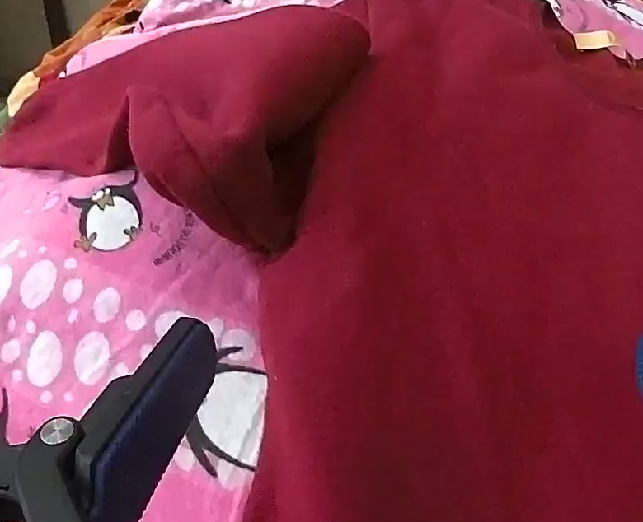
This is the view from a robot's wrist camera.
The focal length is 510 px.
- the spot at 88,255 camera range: 22 cm
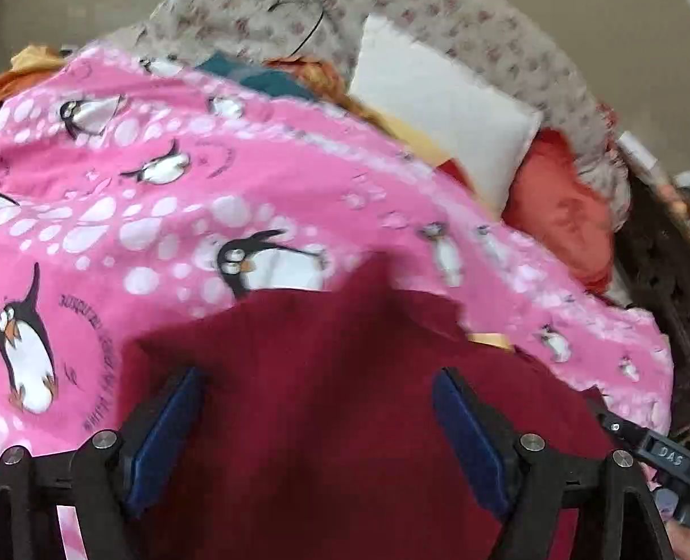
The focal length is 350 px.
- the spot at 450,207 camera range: 27 cm
